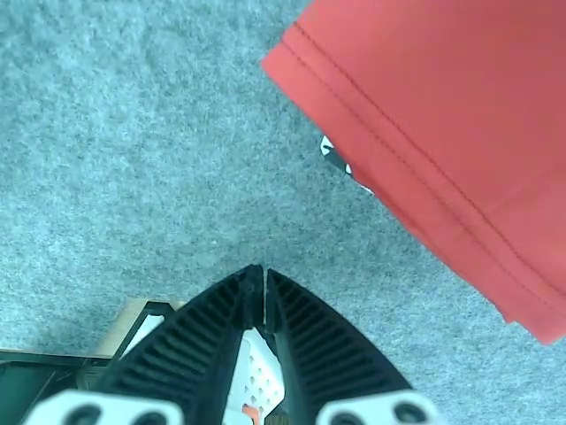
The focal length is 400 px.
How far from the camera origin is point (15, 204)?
21.8 centimetres

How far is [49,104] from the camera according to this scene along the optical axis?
0.633 feet

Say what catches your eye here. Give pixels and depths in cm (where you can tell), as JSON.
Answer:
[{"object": "small white label", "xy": [341, 160]}, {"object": "flat red shirt", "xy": [442, 114], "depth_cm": 15.8}]

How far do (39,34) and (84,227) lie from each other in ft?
0.32

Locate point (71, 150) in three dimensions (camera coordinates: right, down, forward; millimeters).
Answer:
(-112, -31, 203)

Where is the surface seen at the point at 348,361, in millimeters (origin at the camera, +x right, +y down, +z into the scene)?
(13, 34, 91)

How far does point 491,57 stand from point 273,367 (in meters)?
0.20

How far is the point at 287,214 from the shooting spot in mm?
216

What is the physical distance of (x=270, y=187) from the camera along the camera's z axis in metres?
0.21

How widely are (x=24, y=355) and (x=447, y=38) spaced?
30.9 centimetres

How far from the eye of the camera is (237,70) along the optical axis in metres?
0.18

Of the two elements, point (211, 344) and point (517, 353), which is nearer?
point (211, 344)

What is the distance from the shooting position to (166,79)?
0.613ft

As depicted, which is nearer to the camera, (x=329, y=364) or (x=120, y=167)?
(x=329, y=364)

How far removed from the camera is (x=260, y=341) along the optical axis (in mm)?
245

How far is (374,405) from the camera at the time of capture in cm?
7.5

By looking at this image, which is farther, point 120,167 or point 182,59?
point 120,167

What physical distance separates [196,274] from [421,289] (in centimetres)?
13.2
